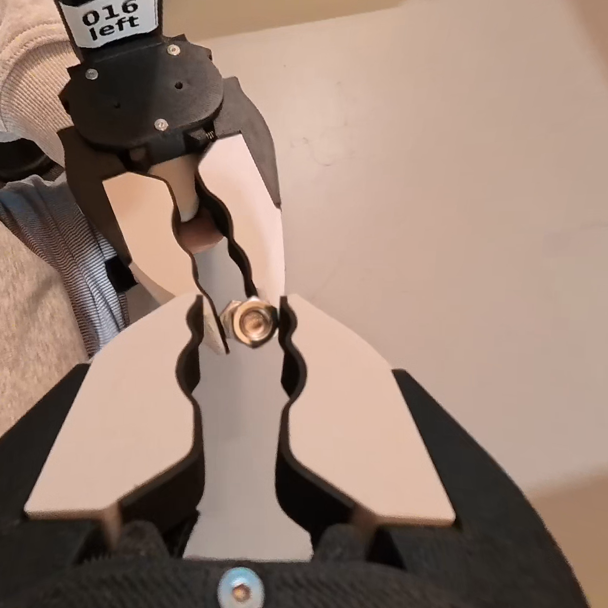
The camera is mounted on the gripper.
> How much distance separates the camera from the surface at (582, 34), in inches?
Depth: 16.7 inches.
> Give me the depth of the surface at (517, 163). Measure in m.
Approximately 0.370 meters.
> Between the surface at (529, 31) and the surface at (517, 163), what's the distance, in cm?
I'd say 14.3 centimeters.
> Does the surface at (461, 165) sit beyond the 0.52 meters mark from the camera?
No
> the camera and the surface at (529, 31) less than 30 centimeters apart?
No
